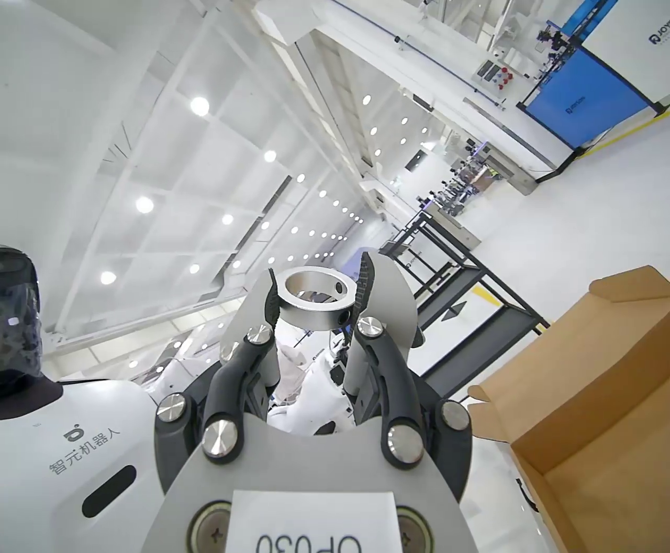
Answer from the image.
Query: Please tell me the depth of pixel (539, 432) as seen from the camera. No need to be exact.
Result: About 13 inches
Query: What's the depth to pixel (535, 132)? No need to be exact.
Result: About 107 inches
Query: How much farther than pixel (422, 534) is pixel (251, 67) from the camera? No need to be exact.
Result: About 118 inches
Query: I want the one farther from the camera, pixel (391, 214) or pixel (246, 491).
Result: Pixel (391, 214)
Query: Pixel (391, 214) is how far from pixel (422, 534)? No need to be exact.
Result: About 239 inches
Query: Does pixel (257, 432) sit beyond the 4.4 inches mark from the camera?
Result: No
